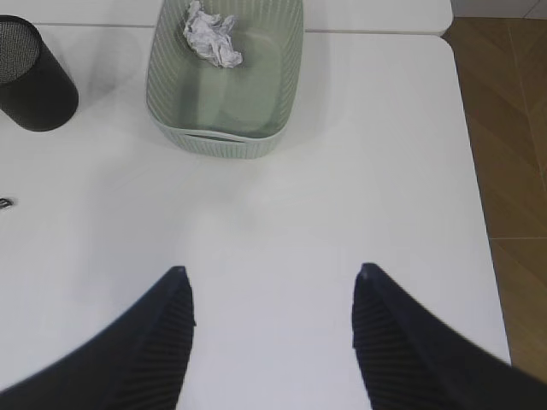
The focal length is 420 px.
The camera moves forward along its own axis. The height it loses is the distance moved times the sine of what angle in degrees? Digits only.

75

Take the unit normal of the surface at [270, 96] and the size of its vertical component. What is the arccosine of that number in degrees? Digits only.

4

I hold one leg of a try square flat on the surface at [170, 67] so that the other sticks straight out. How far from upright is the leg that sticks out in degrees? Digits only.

79

